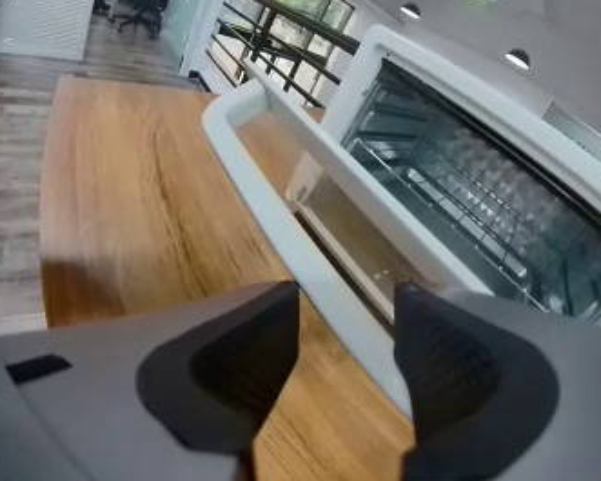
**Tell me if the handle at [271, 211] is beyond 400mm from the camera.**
No

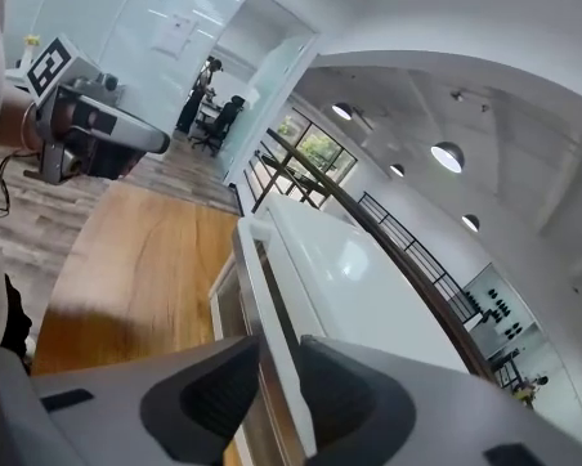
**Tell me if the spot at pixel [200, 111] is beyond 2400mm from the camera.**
Yes

